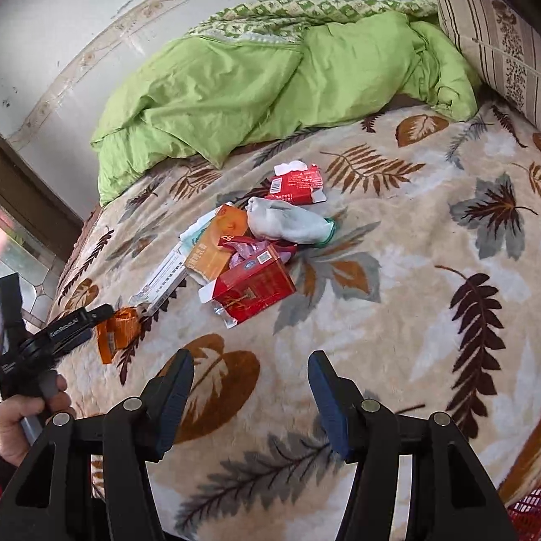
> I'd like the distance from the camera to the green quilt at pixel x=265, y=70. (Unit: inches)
15.6in.
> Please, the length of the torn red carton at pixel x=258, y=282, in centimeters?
8.1cm.
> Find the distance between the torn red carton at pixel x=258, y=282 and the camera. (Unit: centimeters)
24.7cm.
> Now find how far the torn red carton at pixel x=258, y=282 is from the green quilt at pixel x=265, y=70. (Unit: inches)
18.9in.
